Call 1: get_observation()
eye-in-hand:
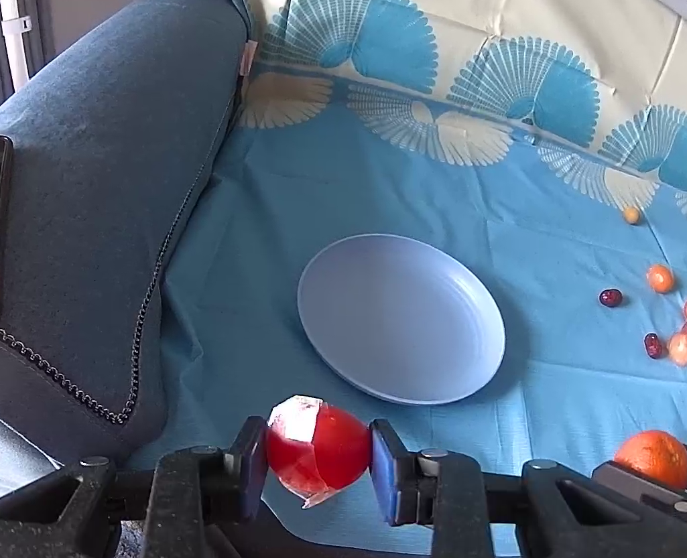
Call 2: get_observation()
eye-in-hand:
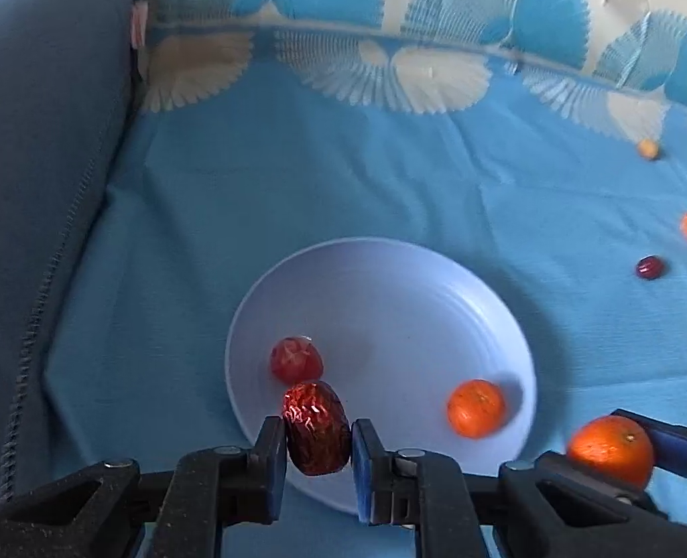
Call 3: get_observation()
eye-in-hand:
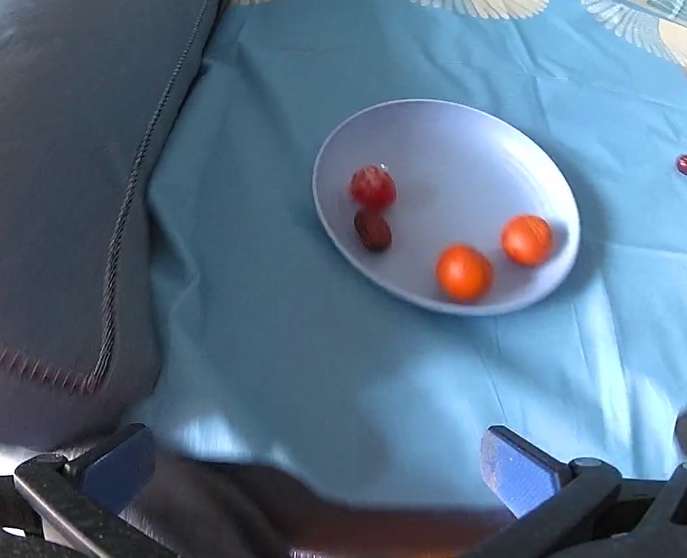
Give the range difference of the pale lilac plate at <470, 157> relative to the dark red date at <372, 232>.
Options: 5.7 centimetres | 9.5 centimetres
5.7 centimetres
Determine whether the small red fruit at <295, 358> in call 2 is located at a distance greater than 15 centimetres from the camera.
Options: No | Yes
Yes
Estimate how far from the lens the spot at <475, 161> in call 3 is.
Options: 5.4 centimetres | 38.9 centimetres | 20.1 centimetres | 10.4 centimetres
38.9 centimetres
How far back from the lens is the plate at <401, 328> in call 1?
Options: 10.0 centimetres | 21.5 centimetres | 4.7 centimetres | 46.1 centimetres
46.1 centimetres
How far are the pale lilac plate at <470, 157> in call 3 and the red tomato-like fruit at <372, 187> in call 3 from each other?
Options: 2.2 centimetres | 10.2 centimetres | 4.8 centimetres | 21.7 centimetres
10.2 centimetres
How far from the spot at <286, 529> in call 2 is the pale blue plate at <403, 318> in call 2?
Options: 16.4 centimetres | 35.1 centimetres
16.4 centimetres
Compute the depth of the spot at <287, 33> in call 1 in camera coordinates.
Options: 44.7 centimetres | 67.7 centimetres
67.7 centimetres
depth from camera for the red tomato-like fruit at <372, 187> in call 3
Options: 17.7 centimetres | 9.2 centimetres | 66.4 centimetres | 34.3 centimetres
34.3 centimetres
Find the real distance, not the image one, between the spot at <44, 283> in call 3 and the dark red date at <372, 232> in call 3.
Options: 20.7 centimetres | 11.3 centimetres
20.7 centimetres
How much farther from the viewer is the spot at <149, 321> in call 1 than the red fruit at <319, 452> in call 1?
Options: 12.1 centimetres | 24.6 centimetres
24.6 centimetres
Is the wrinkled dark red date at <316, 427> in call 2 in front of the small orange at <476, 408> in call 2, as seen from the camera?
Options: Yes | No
Yes
